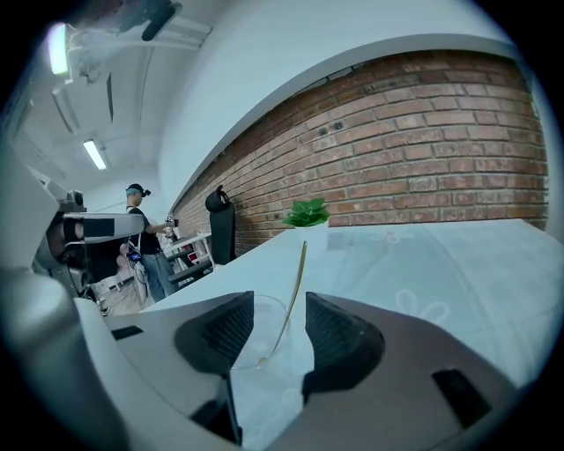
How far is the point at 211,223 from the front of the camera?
1.100 meters

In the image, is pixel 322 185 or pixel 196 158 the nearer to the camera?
pixel 322 185

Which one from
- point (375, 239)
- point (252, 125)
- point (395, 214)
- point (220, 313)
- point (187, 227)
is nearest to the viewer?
point (220, 313)

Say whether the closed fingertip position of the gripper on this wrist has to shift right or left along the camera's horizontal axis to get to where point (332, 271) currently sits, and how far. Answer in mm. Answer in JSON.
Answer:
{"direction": "right", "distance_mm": 132}

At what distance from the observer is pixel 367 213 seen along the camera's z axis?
0.498 m

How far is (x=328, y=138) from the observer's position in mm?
495

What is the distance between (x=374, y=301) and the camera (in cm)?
18.3

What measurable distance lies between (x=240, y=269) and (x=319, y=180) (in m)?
0.505

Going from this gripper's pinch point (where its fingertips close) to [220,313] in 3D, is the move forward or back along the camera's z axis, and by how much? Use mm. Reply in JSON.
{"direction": "back", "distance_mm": 45}

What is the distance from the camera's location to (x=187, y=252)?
0.954 metres

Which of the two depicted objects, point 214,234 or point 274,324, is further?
point 214,234

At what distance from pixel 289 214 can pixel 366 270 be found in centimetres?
53.1

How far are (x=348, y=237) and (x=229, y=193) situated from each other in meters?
0.955

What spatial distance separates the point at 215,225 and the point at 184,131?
108.2 cm

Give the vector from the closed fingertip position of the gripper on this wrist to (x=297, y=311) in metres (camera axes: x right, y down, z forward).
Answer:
(0.037, 0.103, 0.114)

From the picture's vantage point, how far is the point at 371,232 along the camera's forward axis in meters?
0.443

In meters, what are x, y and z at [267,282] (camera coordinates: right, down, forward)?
(-0.035, 0.145, 0.331)

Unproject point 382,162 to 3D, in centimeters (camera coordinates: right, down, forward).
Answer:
(38.2, -24.3, 40.4)

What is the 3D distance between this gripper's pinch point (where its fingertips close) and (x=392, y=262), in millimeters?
309

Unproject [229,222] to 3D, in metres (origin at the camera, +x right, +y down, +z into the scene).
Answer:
(-0.335, -0.027, 0.837)

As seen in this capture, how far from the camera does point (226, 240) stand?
863mm

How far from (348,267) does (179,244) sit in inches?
63.10

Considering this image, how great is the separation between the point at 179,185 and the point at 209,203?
1.051 metres

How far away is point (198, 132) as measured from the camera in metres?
0.859

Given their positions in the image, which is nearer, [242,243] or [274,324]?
[274,324]

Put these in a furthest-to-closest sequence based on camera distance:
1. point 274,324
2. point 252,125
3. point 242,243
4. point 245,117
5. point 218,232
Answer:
1. point 242,243
2. point 218,232
3. point 252,125
4. point 245,117
5. point 274,324

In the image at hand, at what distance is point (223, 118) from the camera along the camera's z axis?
2.108 ft
